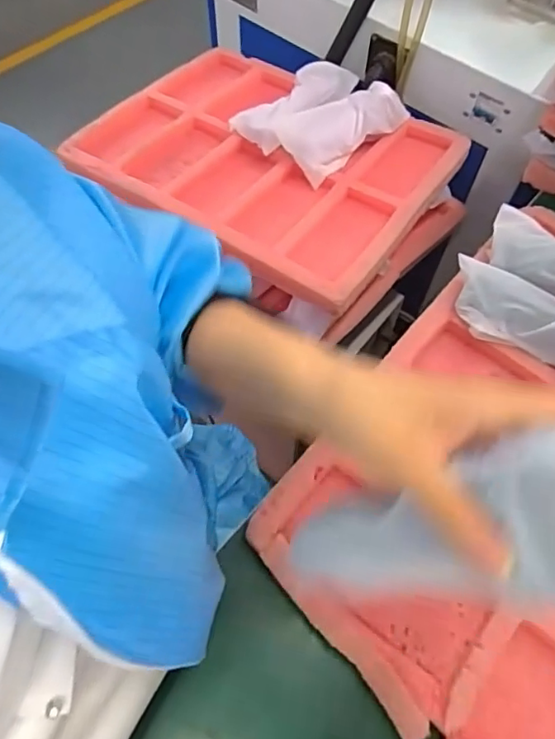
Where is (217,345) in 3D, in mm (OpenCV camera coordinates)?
(-39, -20, 337)

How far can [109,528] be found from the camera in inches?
9.84

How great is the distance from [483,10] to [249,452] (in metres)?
0.684

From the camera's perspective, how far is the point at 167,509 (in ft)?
0.936

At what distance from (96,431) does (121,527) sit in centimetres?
5.1

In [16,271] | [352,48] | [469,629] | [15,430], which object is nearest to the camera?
[15,430]

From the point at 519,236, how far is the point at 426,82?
35.9 cm

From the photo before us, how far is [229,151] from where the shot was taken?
689 mm

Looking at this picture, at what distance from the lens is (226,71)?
782mm

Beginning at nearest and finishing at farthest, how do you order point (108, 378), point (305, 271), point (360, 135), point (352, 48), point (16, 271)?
point (16, 271), point (108, 378), point (305, 271), point (360, 135), point (352, 48)

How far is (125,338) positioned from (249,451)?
1.346 ft

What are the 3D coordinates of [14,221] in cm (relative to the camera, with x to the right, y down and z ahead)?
(-10.2, -6.0, 20.4)

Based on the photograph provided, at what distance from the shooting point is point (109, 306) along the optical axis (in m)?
0.230

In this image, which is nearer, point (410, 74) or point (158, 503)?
point (158, 503)

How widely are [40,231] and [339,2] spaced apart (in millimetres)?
731

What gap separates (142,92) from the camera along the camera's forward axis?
0.726 metres

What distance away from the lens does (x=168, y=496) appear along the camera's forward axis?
28.4 centimetres

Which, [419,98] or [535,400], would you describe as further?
[419,98]

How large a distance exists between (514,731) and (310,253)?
0.431 meters

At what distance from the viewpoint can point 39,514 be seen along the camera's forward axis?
0.720ft

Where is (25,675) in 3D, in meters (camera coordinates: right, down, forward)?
(-0.099, 0.115, 0.229)

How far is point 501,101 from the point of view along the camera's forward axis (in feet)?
2.188

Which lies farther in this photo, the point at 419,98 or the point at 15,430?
the point at 419,98
